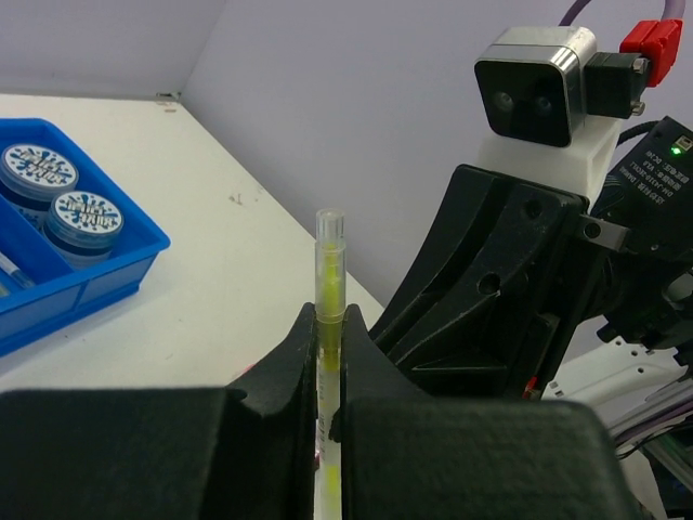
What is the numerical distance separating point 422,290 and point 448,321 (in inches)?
0.72

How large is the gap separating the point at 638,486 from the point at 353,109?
3.251 ft

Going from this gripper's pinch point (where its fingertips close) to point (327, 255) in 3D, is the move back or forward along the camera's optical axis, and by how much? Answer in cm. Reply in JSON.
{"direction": "back", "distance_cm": 2.2}

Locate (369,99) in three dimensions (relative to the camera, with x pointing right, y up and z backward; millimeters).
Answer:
(29, 286, -734)

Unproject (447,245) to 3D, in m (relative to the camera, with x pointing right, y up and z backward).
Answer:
(0.040, 0.008, -0.180)

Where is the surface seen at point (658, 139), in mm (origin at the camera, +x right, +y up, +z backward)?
(149, 60, -203)

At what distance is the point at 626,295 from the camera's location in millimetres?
250

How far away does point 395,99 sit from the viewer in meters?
0.718

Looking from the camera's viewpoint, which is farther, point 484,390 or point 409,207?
point 409,207

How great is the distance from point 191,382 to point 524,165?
395 mm

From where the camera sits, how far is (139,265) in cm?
43.3

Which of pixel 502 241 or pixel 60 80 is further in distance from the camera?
pixel 60 80

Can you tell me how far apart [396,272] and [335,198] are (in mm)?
183

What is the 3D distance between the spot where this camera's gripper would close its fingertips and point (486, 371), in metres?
0.072

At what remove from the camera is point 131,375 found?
408 millimetres

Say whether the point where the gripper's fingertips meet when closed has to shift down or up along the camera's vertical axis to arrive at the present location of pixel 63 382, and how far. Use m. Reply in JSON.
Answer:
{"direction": "down", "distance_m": 0.081}

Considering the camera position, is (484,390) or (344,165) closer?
(484,390)

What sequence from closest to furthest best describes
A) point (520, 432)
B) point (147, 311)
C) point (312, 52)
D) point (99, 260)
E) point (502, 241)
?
point (520, 432)
point (502, 241)
point (99, 260)
point (147, 311)
point (312, 52)

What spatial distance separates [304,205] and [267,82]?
0.240 meters

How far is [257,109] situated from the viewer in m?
0.819

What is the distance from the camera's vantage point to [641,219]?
0.676 feet

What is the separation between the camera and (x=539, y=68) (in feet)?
0.513

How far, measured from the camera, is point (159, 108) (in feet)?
2.517

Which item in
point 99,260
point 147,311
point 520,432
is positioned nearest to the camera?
point 520,432

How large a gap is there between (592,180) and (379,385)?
0.144m

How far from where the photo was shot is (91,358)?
396 millimetres

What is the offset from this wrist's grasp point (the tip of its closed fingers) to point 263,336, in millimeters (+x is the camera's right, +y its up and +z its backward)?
(-109, -71, -402)
